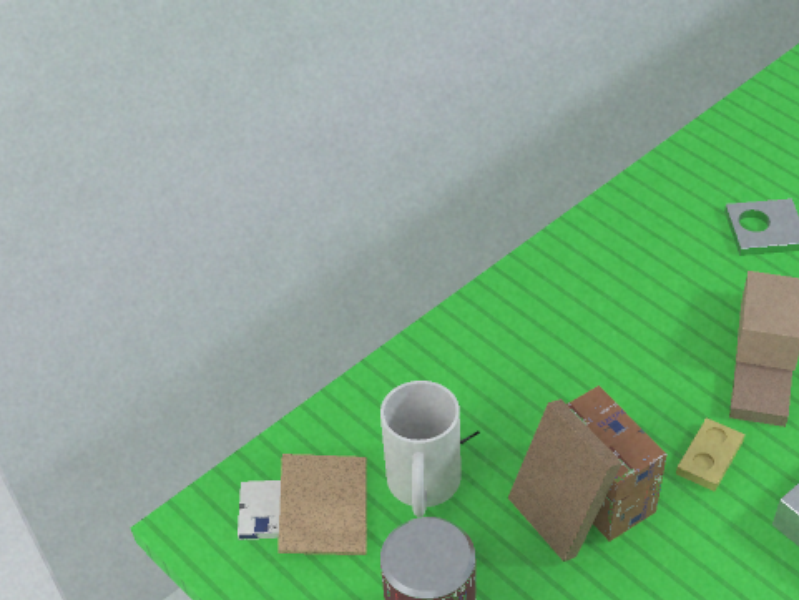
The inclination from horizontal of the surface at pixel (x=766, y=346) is 79 degrees.
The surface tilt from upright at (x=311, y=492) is 81 degrees.
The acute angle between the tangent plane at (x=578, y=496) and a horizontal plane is 69 degrees.
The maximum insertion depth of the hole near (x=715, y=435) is 0.003 m.
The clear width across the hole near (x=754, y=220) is 0.034 m.
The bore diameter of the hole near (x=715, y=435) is 0.019 m.
